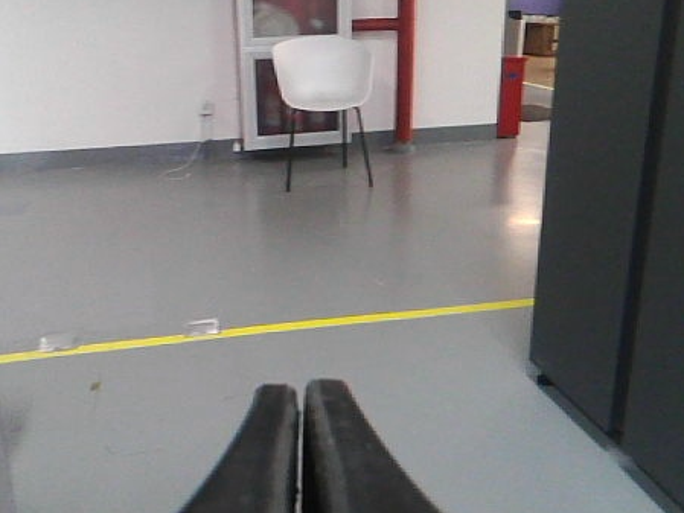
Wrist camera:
<question>Given the surface at (669, 35) and the white chair seen at (323, 79), return the one closer to the camera.</question>
<answer>surface at (669, 35)</answer>
<question>So how far is the white chair seen at (323, 79) from the surface at (669, 35)? In cm, please. Number only.</question>
<answer>262</answer>
<question>Under 300 cm from the camera, the surface at (501, 454)? (Y/N)</question>
<answer>Y.</answer>
<question>Report the depth value at the surface at (626, 215). In cm, please. Number only.</question>
<answer>157</answer>
<question>Depth ordering question: the surface at (332, 61) in front of the surface at (206, 267) relative to the camera? (Y/N)</question>
<answer>N.</answer>
<question>what is distance of the surface at (102, 446) to the camera
In cm, please. Number only.</question>
<answer>173</answer>
<question>At what distance from the camera does the surface at (663, 296) appear? In cm, please. Number only.</question>
<answer>149</answer>
